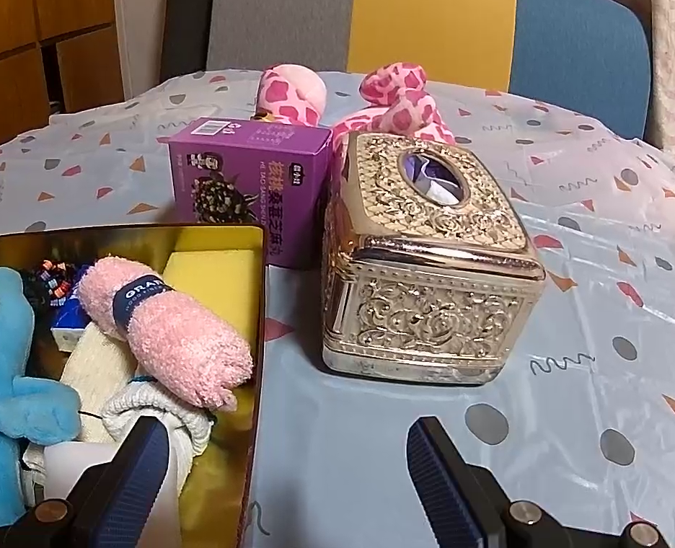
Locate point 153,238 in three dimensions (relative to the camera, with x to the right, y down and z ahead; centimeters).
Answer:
(-13.5, -2.8, 30.8)

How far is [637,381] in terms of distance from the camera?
28.9 cm

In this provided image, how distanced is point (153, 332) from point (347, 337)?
108 millimetres

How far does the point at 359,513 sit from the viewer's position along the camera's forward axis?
7.80 inches

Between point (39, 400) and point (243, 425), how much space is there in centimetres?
11.2

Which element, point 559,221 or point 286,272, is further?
point 559,221

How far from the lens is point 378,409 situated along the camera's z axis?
9.95 inches

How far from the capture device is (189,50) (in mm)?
1081

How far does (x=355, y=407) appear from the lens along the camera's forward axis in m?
0.253

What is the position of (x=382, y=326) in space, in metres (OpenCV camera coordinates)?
(0.025, 0.028, 0.242)

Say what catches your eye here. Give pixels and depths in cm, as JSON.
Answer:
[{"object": "ornate gold tissue box", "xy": [430, 262], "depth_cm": 21.8}]

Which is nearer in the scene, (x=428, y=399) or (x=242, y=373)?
(x=242, y=373)

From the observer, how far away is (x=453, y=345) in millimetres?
248

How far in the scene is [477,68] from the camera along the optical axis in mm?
889

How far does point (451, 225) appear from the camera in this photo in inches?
9.05

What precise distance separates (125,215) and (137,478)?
0.389 m

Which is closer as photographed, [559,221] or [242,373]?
[242,373]

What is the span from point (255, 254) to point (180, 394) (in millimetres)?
143
